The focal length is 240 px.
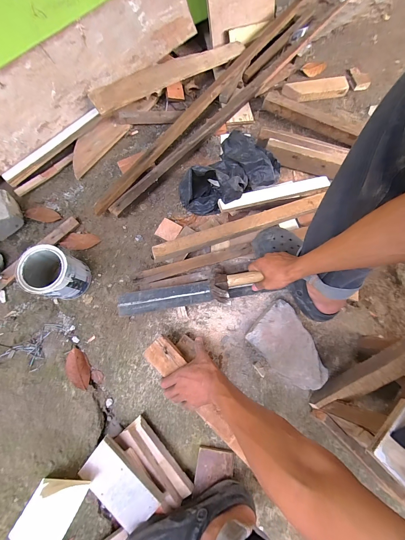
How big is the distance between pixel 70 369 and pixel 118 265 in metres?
0.28

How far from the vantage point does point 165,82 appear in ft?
2.50

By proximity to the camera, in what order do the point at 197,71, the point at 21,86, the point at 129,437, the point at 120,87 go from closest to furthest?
1. the point at 129,437
2. the point at 21,86
3. the point at 120,87
4. the point at 197,71

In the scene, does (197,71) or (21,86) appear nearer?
(21,86)

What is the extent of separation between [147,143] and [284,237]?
0.52 m

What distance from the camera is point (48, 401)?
58.2cm

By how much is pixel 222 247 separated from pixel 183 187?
198 mm

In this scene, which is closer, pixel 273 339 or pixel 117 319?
pixel 273 339

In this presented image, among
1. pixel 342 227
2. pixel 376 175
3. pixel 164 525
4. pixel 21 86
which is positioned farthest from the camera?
pixel 21 86

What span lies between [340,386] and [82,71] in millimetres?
1056

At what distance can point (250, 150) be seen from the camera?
0.65 meters

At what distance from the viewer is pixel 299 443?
0.28 meters

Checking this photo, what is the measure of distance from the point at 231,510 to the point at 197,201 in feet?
2.30

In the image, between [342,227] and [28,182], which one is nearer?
[342,227]

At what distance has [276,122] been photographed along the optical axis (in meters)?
0.84

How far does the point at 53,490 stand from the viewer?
476 millimetres

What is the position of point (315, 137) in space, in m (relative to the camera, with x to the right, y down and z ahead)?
(0.380, -0.444, 0.815)

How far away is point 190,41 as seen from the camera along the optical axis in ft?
2.68

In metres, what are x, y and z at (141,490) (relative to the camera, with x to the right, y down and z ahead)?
(-0.122, 0.443, 0.486)

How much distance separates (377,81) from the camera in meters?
0.93

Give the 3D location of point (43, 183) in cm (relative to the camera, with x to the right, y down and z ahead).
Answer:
(-46.8, -25.3, 71.1)

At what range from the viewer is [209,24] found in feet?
2.62

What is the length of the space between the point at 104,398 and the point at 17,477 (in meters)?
0.23
